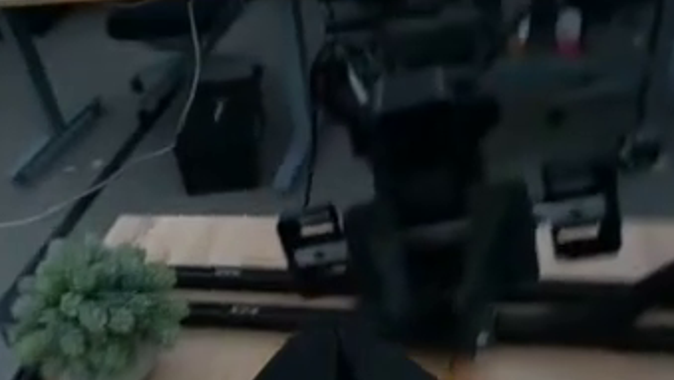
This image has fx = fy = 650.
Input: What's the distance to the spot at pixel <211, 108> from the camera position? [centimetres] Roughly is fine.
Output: 272 cm
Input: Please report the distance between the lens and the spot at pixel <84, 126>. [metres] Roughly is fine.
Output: 3.15 m
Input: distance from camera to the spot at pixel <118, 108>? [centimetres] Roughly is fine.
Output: 326 cm
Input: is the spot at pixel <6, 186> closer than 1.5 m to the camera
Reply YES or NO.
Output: NO
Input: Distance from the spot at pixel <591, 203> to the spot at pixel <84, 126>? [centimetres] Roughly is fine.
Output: 316 cm
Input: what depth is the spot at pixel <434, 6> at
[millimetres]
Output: 424 mm
